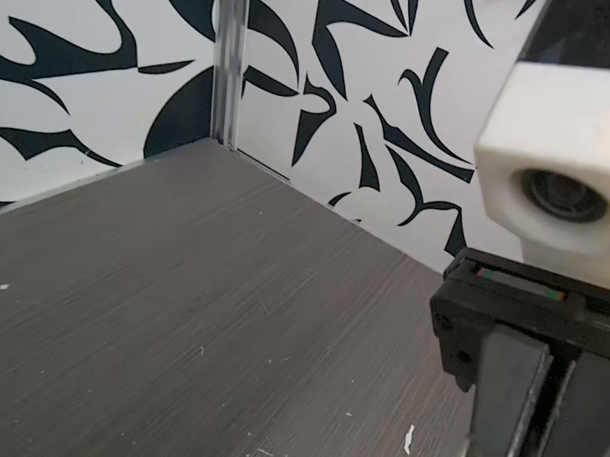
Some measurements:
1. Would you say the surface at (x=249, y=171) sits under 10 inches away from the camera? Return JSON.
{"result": false}
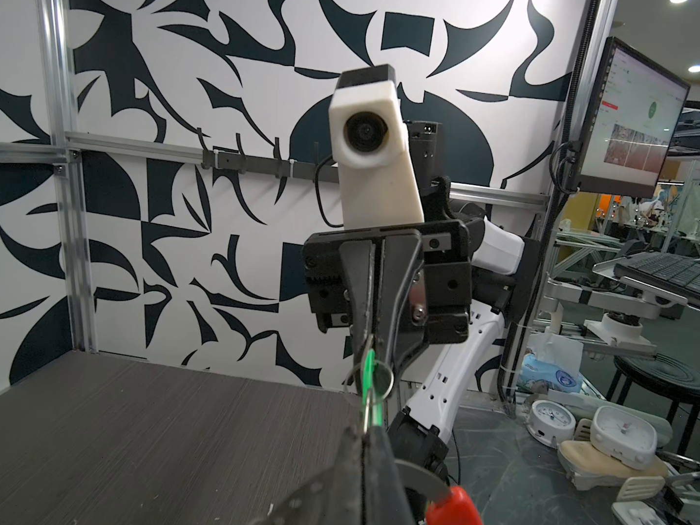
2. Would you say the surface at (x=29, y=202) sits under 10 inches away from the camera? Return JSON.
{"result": false}
